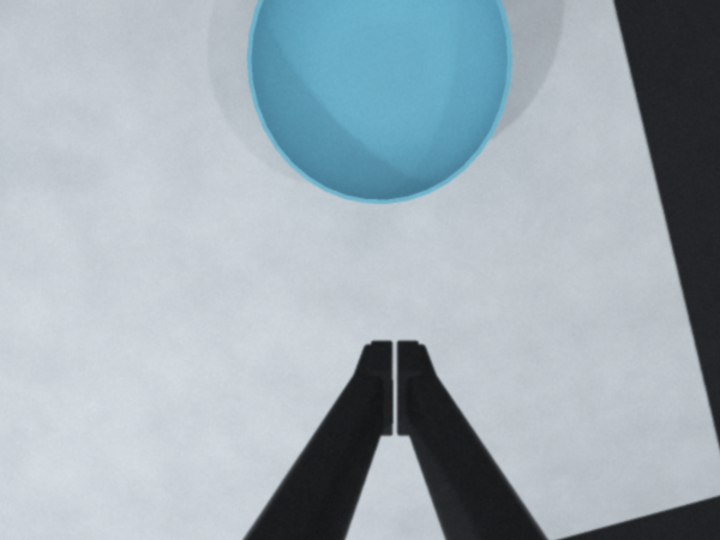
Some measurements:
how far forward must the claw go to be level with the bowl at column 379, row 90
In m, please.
0.244 m
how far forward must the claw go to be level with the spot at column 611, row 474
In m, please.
0.252 m
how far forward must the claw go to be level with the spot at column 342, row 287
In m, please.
0.252 m
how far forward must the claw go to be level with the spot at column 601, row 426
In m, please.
0.251 m
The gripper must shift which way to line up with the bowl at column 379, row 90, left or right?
left
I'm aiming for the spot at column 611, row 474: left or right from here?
right
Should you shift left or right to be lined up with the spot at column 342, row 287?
left
